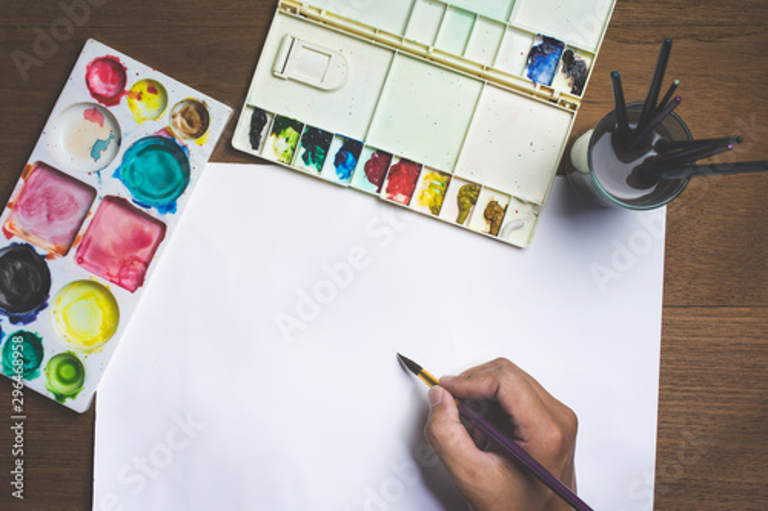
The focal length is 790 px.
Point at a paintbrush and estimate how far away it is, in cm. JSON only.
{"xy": [655, 85], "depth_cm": 51.0}
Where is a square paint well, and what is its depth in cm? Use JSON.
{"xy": [515, 145], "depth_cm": 59.2}
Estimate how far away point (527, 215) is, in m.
0.60
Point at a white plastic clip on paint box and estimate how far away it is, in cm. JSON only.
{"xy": [311, 63], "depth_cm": 59.0}
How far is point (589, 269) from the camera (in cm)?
60.7
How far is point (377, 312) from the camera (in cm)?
60.5
